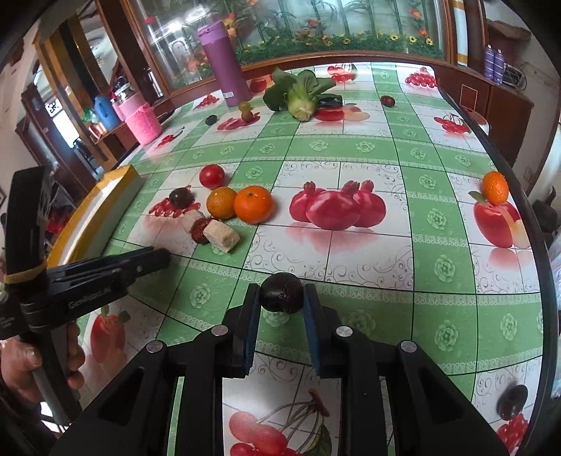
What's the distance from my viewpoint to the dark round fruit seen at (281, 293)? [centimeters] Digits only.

11.4

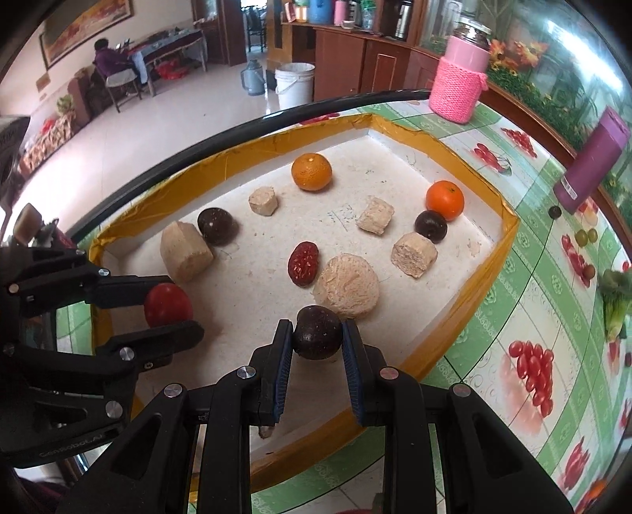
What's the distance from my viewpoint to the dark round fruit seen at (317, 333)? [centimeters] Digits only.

10.9

